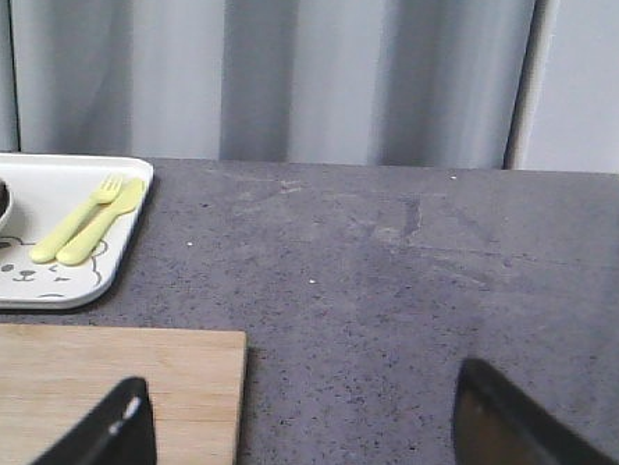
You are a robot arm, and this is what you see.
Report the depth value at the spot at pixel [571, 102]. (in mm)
Its depth is about 732 millimetres.
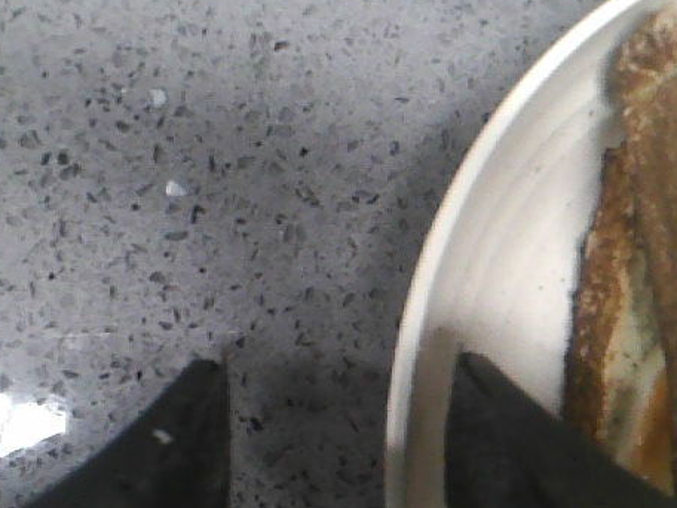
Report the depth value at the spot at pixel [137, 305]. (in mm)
Its depth is about 132 millimetres.
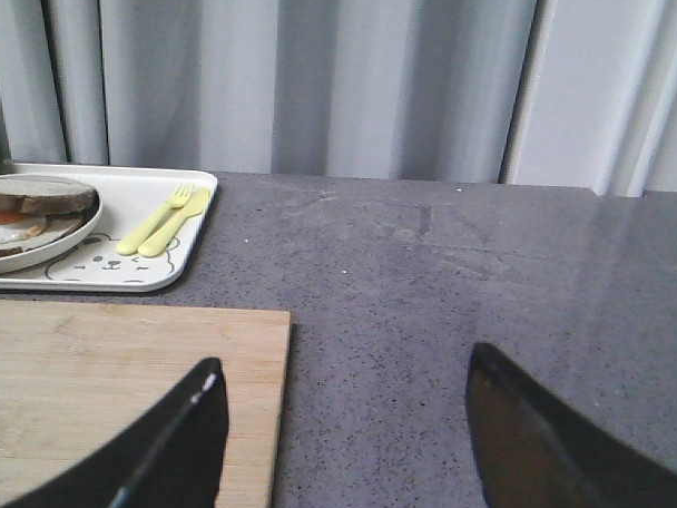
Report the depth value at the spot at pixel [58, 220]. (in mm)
Its depth is about 548 millimetres.
